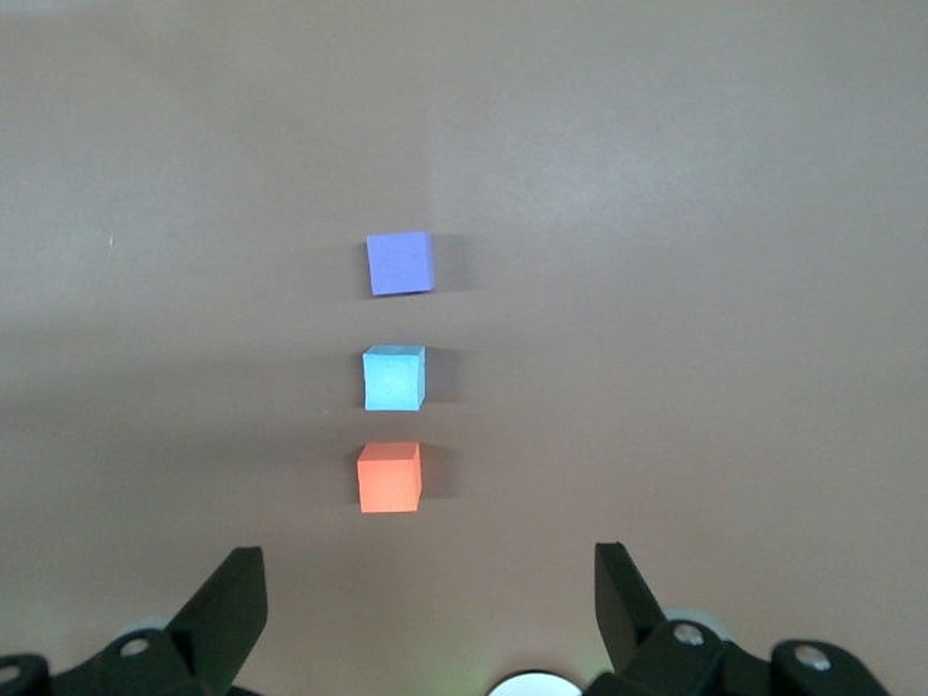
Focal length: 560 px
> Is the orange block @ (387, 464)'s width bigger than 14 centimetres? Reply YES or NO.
NO
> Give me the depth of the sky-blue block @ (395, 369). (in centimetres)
~59.5 centimetres
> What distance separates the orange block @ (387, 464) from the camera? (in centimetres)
~61.3 centimetres
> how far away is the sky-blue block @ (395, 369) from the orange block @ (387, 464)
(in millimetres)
~107 millimetres
